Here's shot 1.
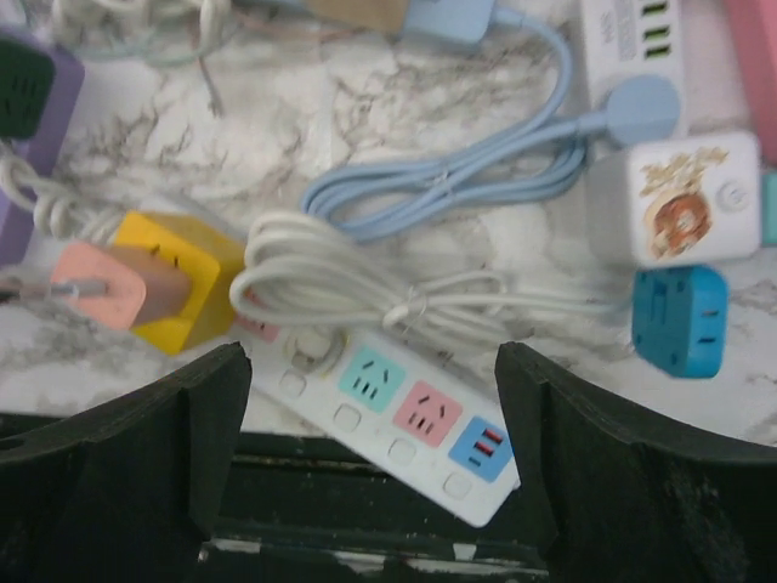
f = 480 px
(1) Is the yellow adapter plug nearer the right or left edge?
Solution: left
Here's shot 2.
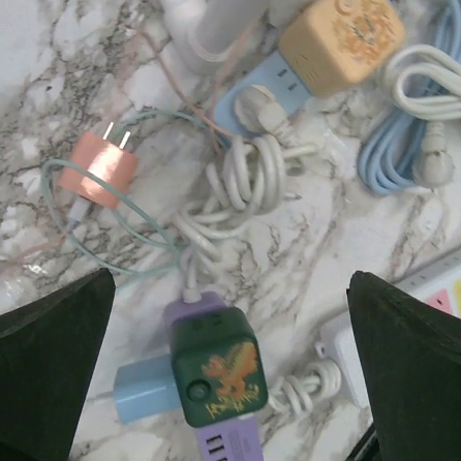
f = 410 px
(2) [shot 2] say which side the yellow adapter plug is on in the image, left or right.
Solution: right
